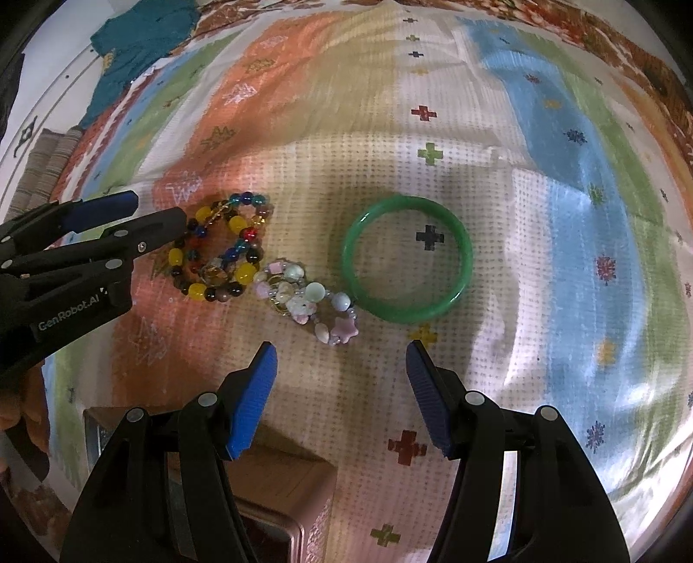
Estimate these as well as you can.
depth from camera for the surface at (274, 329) 0.150 m or so.
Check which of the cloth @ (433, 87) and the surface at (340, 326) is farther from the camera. The cloth @ (433, 87) is more distant.
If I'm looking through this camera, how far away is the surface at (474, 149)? Approximately 0.143 m.
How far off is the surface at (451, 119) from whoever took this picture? Approximately 0.164 m.
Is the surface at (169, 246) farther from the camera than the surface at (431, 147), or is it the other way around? the surface at (169, 246)
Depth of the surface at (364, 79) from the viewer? The surface at (364, 79) sits about 0.191 m away.
